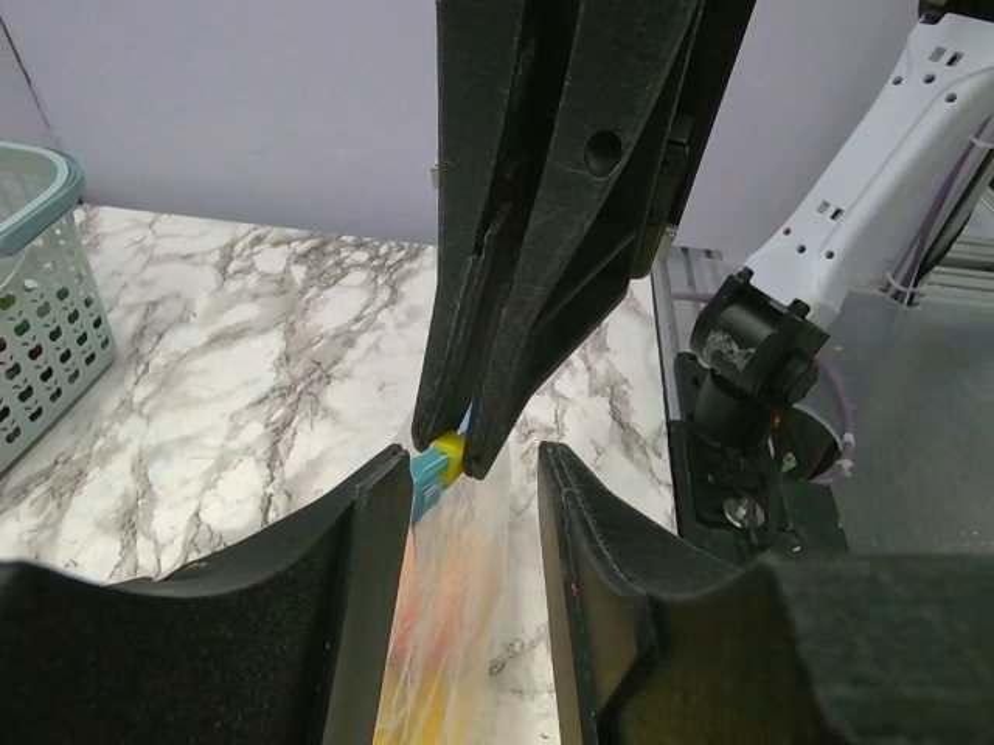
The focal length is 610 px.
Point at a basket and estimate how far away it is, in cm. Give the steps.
Pixel: (56, 342)
Opposite edges: (57, 154), (57, 419)
Apparent size = 419 − 154 = 265 px
Real size ≈ 20.5 cm
Distance = focal length × real size / apparent size = 610 × 20.5 / 265 = 47.2 cm
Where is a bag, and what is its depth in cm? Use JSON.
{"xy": [451, 590], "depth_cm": 41.1}
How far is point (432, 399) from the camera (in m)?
0.149
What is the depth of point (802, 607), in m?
0.032
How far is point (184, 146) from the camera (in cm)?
72.5
